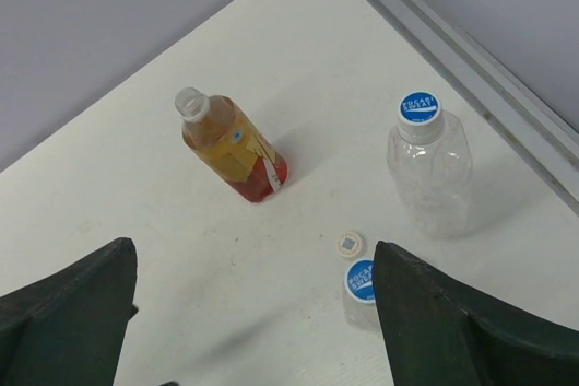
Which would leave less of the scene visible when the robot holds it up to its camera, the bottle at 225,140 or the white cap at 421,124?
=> the bottle
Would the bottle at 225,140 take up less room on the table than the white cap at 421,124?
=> no
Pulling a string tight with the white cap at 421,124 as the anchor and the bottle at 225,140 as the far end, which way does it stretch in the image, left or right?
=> left
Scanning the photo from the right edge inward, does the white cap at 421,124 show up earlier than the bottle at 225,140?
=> yes
